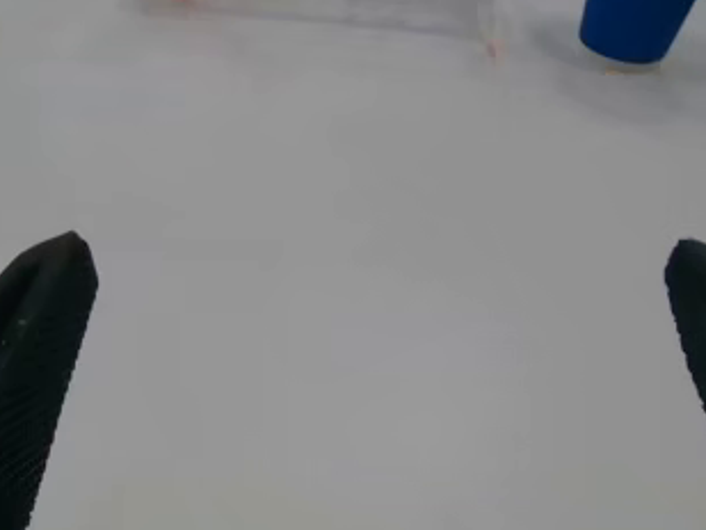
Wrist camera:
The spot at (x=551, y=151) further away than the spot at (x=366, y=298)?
Yes

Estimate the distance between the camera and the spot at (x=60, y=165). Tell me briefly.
Somewhere near 36.6 centimeters.

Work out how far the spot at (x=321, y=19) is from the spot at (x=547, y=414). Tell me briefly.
Around 33.4 centimeters, point to point.

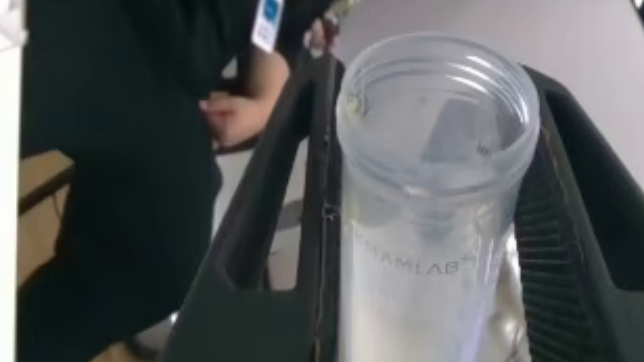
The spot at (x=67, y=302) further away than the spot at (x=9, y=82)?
Yes

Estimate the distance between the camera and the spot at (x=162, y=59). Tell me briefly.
Somewhere near 101.7 centimeters.

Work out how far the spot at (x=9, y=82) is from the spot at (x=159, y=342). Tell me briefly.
Around 167.7 centimeters, point to point.

